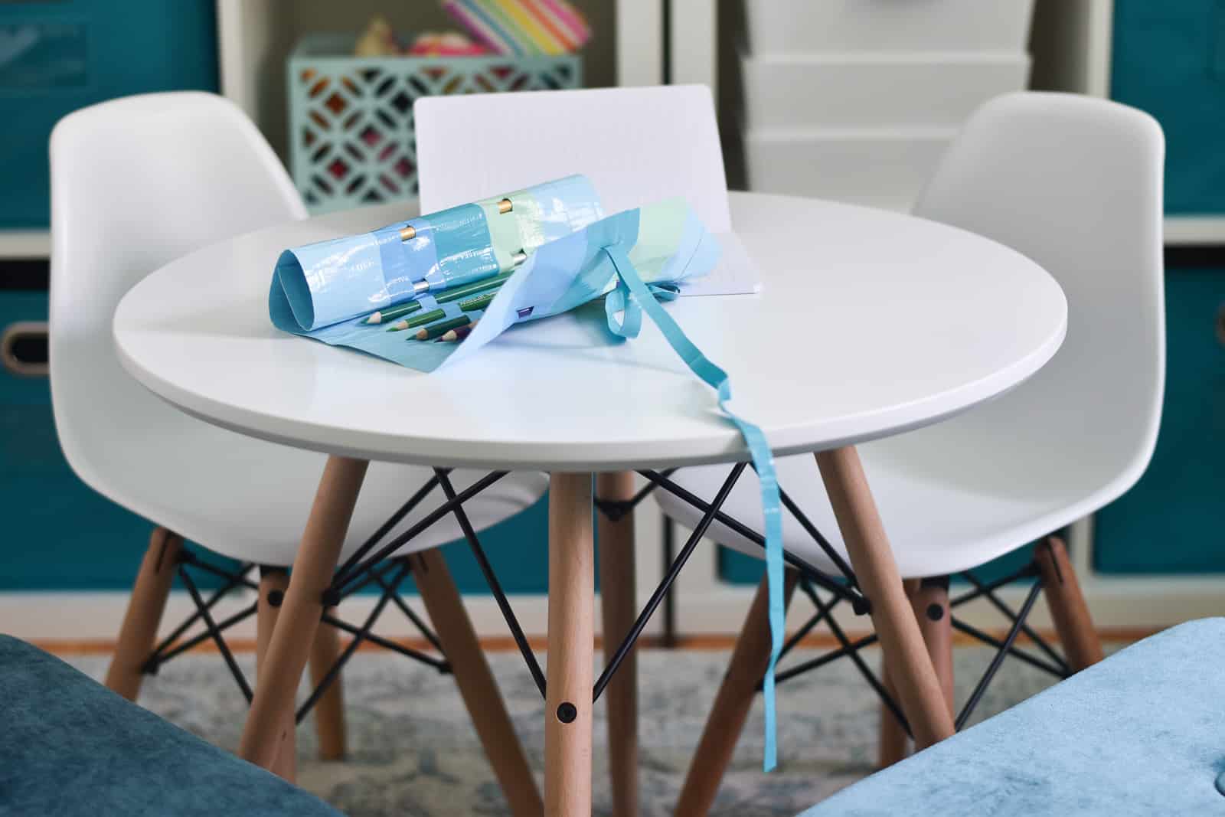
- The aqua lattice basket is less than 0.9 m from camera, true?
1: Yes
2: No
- 2: No
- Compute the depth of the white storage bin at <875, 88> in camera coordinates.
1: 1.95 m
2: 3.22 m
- 1: 1.95 m
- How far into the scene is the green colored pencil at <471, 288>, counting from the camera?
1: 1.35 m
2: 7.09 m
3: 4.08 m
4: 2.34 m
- 1: 1.35 m
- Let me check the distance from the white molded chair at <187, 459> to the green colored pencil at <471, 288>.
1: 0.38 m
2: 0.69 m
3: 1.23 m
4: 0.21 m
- 1: 0.38 m
